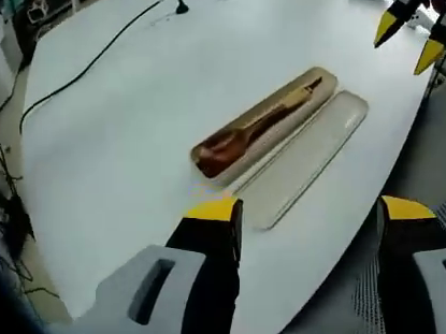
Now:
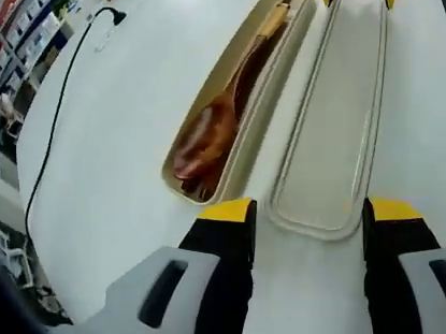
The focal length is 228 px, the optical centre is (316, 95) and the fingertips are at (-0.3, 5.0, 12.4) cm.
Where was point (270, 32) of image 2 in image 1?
[290, 105]
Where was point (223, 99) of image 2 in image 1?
[244, 131]
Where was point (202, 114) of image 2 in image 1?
[229, 133]
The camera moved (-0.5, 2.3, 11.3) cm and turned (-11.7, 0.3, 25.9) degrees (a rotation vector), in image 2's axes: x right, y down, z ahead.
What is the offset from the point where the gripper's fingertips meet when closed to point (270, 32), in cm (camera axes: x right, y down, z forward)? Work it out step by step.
Match in image 1: (290, 105)
Lens distortion: too large to triangulate
Depth by eye ≈ 19.3 cm
Right of the camera ≈ -4.1 cm
Down from the camera ≈ -5.5 cm
Offset = (right, down, depth) − fingertips = (-4.1, -5.5, 19.3) − (-0.3, 5.0, 12.4) = (-3.8, -10.5, 6.9) cm
Between the fingers? no
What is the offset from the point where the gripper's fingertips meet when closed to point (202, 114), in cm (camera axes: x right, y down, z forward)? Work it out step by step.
Match in image 1: (229, 133)
Lens distortion: too large to triangulate
Depth by eye ≈ 14.2 cm
Right of the camera ≈ -7.8 cm
Down from the camera ≈ 1.3 cm
Offset = (right, down, depth) − fingertips = (-7.8, 1.3, 14.2) − (-0.3, 5.0, 12.4) = (-7.5, -3.7, 1.8) cm
Between the fingers? no
